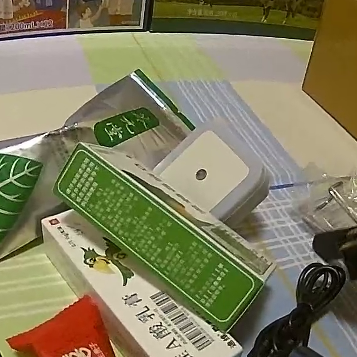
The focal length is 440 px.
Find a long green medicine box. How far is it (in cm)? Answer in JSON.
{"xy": [159, 245], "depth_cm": 20.4}
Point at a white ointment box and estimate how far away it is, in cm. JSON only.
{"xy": [144, 333], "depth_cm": 19.4}
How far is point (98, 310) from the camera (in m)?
0.214
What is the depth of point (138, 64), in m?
0.450
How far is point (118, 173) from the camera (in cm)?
20.9
